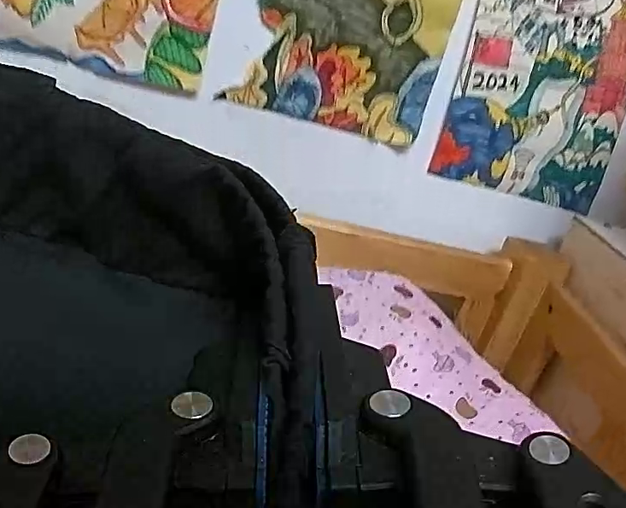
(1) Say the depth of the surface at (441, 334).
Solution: 0.421 metres.
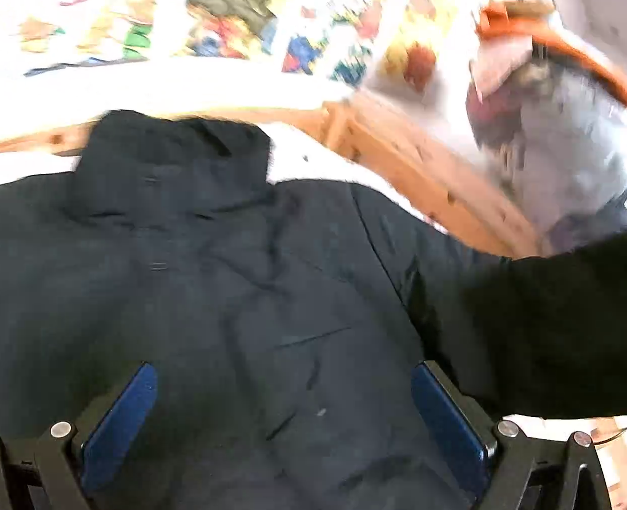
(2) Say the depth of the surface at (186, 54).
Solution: 0.460 metres.
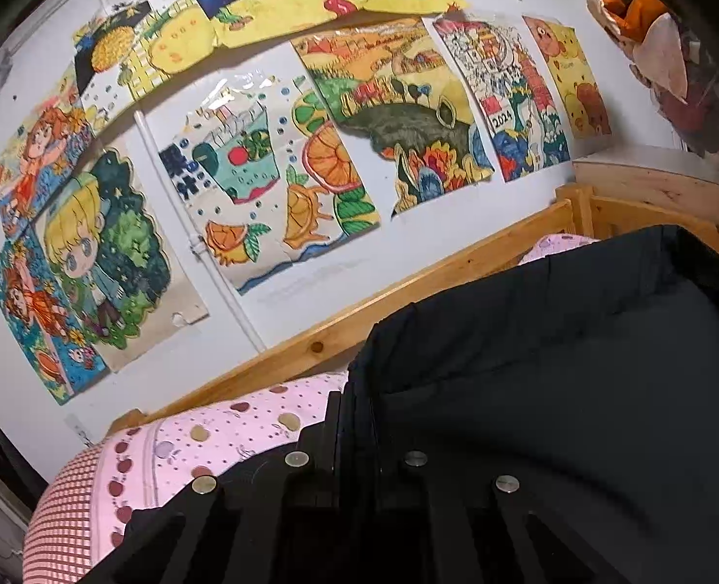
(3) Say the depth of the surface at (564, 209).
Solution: 0.489 metres.
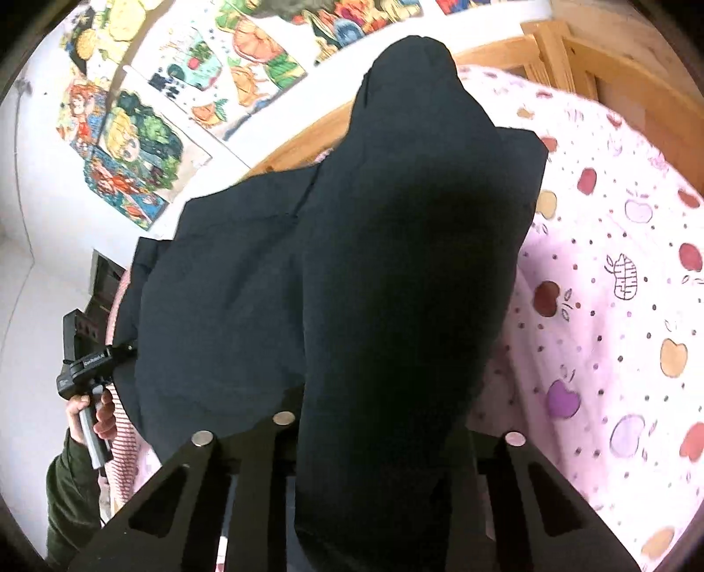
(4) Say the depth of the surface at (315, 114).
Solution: 0.453 metres.
